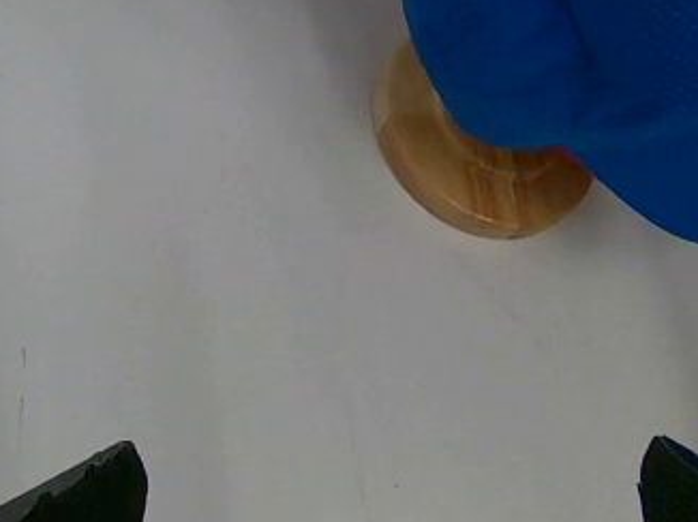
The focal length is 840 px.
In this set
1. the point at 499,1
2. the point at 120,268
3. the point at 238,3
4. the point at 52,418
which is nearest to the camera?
the point at 499,1

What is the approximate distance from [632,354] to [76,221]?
0.35 meters

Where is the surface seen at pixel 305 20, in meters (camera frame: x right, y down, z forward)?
(-0.027, -0.151, 0.548)

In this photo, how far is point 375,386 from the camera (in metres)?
0.47

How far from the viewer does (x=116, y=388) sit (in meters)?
0.42

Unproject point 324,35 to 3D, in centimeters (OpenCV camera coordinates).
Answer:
(-1.5, -14.2, 54.8)

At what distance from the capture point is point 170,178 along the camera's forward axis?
47.3 cm

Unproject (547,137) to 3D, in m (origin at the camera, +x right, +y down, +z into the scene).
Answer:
(0.097, -0.059, 0.411)

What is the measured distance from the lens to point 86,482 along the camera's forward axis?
121 mm

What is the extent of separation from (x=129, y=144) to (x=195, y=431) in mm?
164

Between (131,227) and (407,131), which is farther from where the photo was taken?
(407,131)

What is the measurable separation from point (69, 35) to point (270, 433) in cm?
24.9

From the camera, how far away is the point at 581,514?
47.7 cm

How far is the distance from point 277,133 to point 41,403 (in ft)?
0.68

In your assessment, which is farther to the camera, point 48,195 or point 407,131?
point 407,131

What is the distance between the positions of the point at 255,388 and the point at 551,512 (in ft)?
0.62

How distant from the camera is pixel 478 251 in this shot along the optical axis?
52.4 cm

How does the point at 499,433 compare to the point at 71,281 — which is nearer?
the point at 71,281

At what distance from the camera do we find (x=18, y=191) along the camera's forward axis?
0.44 m

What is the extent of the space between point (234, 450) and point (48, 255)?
137mm

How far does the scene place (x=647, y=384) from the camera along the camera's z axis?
0.53m

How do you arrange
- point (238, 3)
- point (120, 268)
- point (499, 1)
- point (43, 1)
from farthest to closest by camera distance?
point (238, 3), point (43, 1), point (120, 268), point (499, 1)

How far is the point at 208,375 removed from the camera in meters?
0.44
